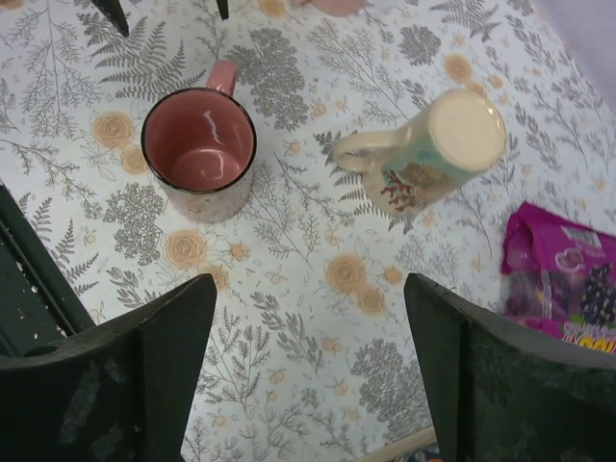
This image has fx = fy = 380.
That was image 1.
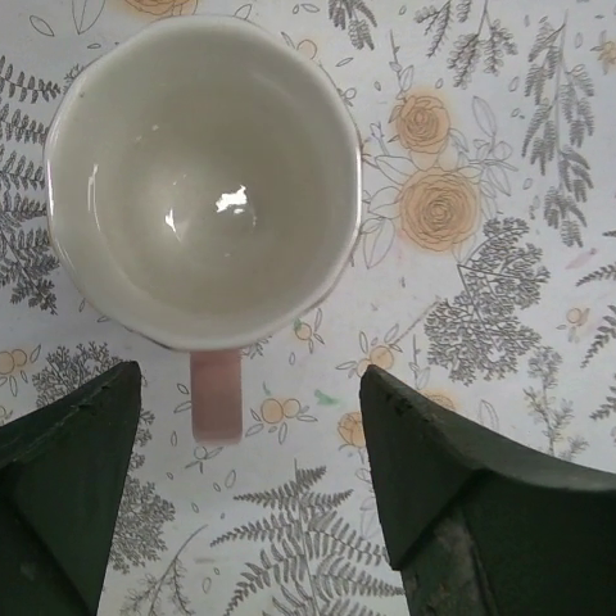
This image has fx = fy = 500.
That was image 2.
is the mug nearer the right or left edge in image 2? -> left
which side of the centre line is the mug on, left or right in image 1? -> right
